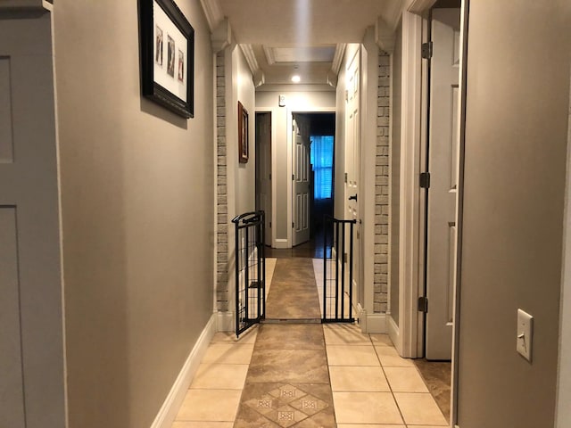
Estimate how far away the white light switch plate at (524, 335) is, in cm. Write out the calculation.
Edge pixels: (525, 311), (523, 358)
Physical span ≈ 12.0 cm
Span in pixels = √((525 - 523)² + (358 - 311)²) = 47 px
Focal length ≈ 440 px
Depth = focal length × physical span / span in pixels = 440 × 12.0 / 47 = 112.3 cm
